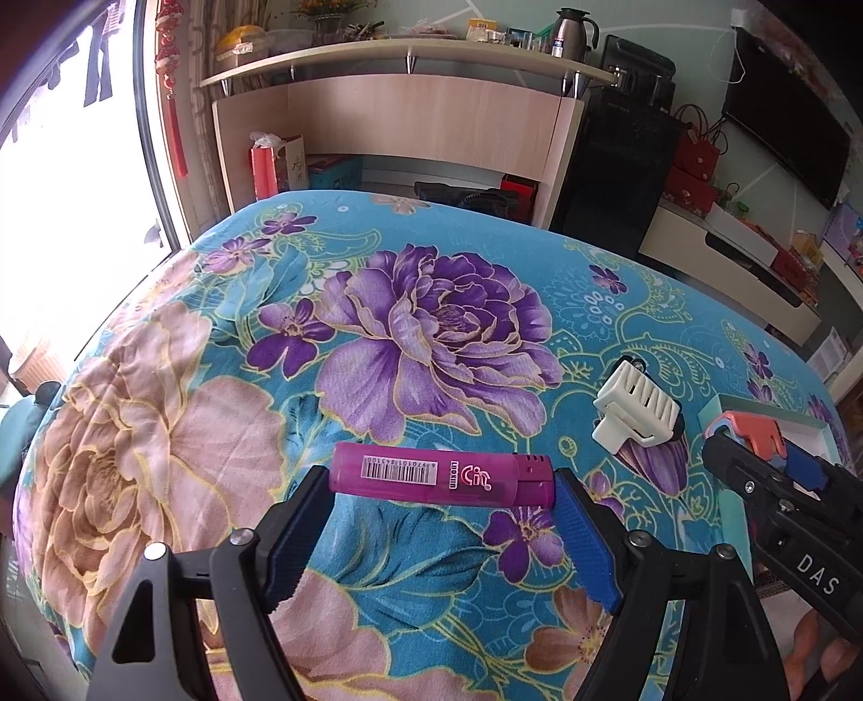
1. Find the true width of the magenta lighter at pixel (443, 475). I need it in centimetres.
Roughly 1.9 centimetres.
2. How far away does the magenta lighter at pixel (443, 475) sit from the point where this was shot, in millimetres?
Roughly 106 millimetres.
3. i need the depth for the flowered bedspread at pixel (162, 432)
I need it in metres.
Roughly 0.164 metres.
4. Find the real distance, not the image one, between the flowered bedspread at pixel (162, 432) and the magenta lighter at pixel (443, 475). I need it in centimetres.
Roughly 19.6 centimetres.
